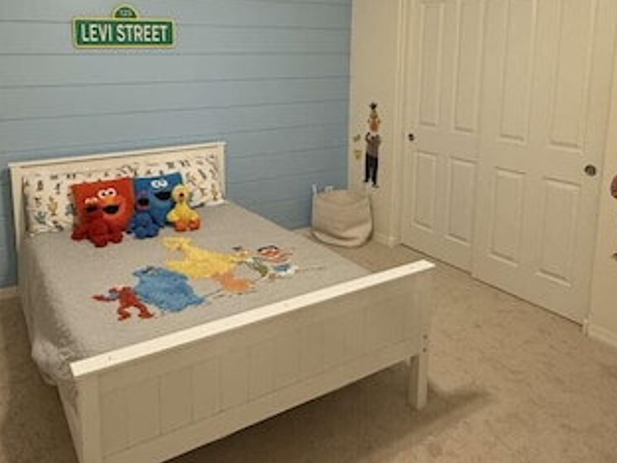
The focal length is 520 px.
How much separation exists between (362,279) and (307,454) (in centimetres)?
69

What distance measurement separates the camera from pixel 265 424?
2356 mm

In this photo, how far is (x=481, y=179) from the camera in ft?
11.6

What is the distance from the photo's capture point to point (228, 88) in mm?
3604

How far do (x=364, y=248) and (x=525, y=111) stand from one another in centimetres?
159

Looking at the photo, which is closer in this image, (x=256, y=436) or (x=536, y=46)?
(x=256, y=436)

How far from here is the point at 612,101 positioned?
2.75 meters

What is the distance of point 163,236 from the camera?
9.42 ft

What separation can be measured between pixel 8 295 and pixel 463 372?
2.63 metres

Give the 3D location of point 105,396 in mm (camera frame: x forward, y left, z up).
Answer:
(1587, 608, -471)

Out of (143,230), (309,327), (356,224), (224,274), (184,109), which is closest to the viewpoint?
(309,327)

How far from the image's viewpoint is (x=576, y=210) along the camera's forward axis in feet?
10.1

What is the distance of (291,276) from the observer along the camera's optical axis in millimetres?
2395

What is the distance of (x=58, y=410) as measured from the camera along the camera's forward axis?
2.30 m

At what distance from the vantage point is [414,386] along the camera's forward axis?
2.46 m

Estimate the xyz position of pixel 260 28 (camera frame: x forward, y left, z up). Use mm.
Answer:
(3615, 362, 1505)

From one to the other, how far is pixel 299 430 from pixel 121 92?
7.30 ft

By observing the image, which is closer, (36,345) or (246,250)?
(36,345)

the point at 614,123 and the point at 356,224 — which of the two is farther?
the point at 356,224

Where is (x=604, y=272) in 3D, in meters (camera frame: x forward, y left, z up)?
(3.00, -1.51, -0.16)

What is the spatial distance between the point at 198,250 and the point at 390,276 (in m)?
0.99

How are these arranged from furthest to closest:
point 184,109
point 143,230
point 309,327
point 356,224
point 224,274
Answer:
point 356,224 > point 184,109 > point 143,230 > point 224,274 > point 309,327

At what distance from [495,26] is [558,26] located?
0.39 metres
